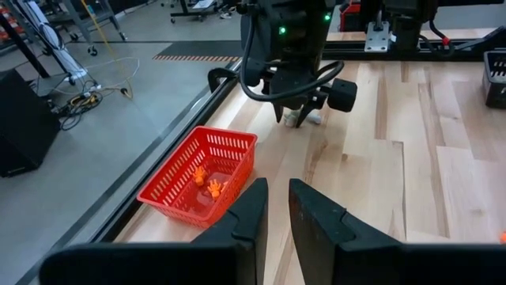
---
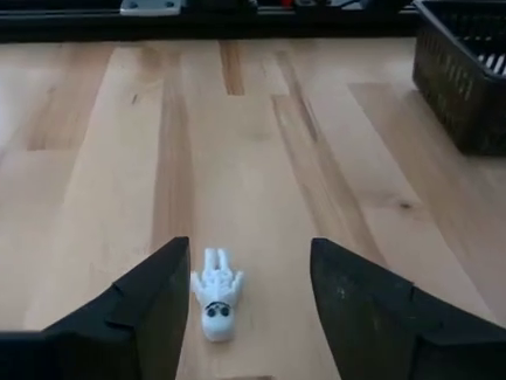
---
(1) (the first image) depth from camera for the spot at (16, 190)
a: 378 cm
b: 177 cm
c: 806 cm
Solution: b
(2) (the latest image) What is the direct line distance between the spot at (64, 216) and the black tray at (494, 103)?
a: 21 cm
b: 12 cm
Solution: a
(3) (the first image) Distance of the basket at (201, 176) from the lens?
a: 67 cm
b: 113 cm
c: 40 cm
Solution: c
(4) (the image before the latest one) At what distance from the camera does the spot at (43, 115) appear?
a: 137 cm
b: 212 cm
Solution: b
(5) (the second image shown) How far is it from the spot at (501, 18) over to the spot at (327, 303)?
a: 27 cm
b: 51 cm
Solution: a
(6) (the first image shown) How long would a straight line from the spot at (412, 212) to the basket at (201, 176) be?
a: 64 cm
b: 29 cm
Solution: b
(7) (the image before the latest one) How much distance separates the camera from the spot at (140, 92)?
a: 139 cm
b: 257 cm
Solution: b
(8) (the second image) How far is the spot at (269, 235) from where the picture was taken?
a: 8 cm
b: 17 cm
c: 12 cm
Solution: b
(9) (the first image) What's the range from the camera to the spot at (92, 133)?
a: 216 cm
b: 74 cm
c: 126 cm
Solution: a
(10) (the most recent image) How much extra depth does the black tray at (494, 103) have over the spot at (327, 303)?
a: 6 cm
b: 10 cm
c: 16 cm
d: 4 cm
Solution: b
